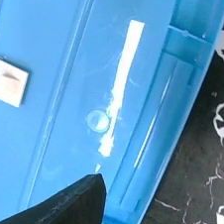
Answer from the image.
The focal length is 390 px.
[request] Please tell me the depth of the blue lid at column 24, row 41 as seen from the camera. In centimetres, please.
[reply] approximately 20 cm
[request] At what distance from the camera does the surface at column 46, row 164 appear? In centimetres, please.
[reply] approximately 22 cm
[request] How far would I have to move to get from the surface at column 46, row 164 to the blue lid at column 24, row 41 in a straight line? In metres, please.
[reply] approximately 0.07 m
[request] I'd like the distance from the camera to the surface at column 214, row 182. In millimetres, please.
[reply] approximately 206 mm
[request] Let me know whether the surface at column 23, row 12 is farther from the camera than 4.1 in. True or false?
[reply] true
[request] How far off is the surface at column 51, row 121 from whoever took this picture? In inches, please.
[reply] approximately 8 in
